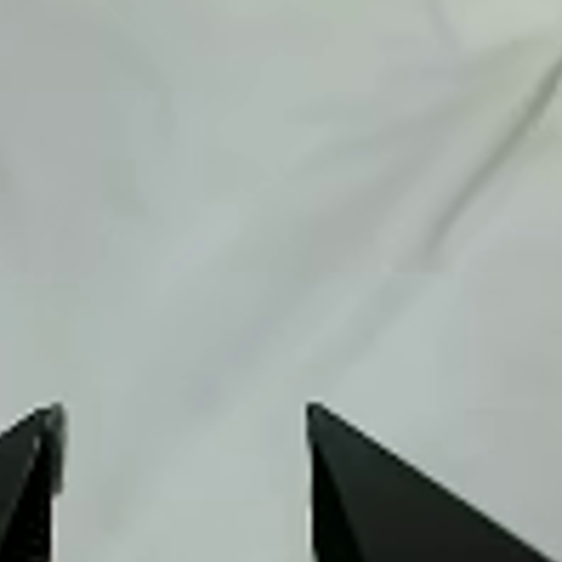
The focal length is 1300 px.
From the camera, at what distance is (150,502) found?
1.479 feet

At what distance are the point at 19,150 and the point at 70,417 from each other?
98 millimetres

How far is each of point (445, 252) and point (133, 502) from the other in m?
0.14

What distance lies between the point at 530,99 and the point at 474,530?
0.30 meters

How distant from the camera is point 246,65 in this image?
17.14 inches

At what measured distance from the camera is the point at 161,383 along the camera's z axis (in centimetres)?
44.8

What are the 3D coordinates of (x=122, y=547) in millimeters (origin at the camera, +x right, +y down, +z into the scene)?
(-56, 94, 455)

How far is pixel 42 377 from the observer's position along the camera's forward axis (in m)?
0.46

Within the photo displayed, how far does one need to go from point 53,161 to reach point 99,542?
5.35 inches

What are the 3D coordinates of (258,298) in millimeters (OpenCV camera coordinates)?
(-8, 6, 436)

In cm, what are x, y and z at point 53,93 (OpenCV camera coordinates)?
(-8.0, -6.7, 45.5)

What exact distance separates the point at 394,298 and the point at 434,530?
0.30 m

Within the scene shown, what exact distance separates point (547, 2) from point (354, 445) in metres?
0.28

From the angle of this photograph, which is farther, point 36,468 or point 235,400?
point 235,400

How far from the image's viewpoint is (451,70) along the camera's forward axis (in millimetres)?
417

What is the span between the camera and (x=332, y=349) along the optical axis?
0.43m

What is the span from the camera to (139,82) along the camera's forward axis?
1.465ft

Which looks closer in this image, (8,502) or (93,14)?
(8,502)

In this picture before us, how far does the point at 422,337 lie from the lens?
0.42 meters

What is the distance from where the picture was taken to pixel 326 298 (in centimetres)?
42.9

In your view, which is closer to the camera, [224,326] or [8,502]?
[8,502]
